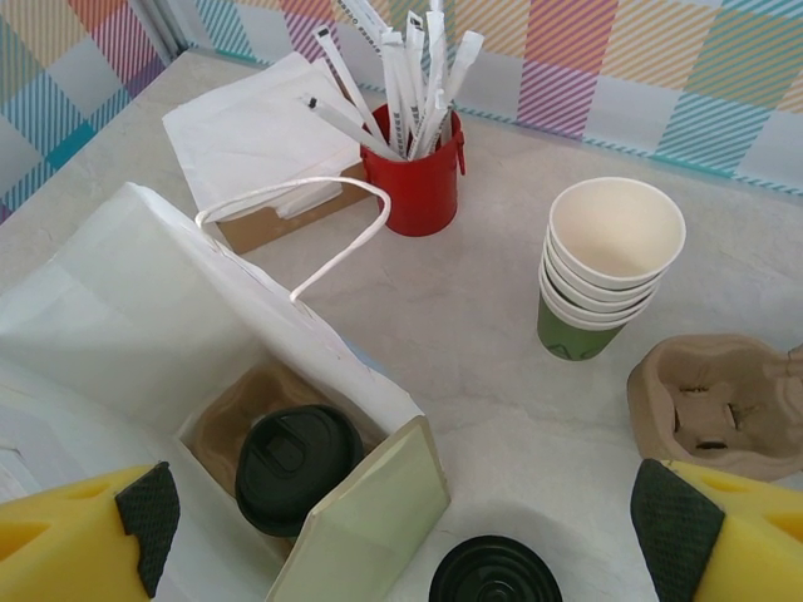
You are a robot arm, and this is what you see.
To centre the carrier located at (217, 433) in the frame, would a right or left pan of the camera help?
left

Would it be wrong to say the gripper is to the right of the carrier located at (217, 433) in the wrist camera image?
no

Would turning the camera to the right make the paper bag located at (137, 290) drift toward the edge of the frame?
yes

